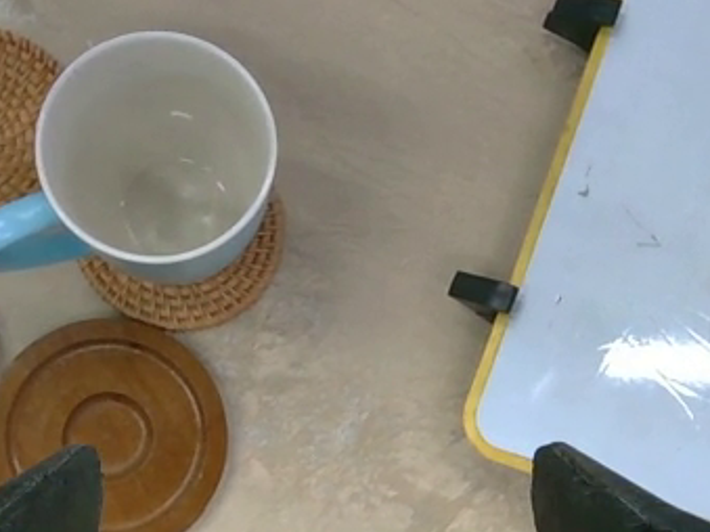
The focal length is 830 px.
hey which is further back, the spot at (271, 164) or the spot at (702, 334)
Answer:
spot at (702, 334)
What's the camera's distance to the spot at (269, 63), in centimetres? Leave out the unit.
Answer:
41.8
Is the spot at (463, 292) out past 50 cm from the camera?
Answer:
No.
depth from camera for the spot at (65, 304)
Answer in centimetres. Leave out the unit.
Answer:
38.1
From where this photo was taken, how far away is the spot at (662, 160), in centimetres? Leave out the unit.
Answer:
38.1
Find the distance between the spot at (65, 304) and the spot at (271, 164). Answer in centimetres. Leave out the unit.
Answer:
14.8
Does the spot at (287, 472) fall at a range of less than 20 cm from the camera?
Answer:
No.
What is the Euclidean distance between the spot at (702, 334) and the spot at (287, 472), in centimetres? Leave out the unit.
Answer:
19.3
